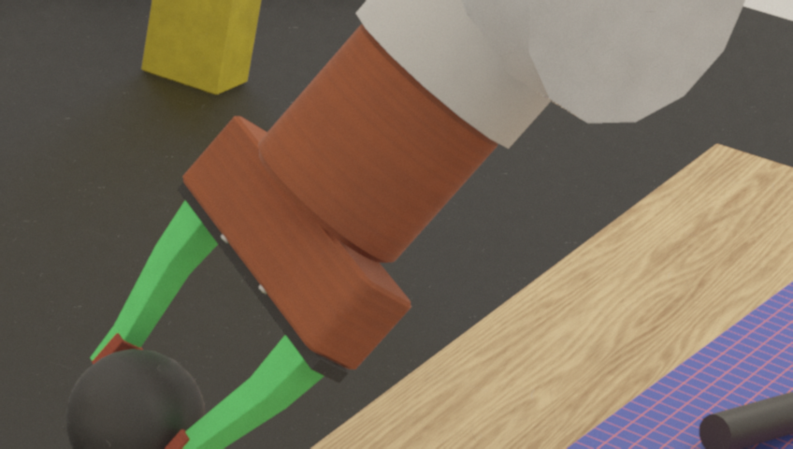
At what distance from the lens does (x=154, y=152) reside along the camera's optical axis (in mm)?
4315

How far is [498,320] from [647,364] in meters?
0.102

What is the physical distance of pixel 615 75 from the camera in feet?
2.929

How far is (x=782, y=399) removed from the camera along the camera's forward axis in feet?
4.779

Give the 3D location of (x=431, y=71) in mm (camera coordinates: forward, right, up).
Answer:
(897, 13, 58)

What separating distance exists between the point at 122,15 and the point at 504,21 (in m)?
4.242

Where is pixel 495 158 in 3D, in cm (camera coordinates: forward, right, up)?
(463.7, 19.3, 12.9)

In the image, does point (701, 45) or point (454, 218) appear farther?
point (454, 218)

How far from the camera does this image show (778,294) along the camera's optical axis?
1.698m

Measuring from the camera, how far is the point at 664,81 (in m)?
0.908

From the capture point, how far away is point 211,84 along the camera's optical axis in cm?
467.0

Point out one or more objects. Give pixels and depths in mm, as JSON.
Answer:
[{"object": "ball", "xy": [132, 402], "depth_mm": 942}]

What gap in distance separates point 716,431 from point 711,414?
0.011 m

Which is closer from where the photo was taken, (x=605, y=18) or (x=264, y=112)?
(x=605, y=18)

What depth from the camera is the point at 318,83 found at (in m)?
0.928

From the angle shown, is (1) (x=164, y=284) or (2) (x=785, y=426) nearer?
(1) (x=164, y=284)

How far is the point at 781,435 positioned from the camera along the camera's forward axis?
1453 millimetres

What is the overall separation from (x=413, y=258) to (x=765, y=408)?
263.2 cm
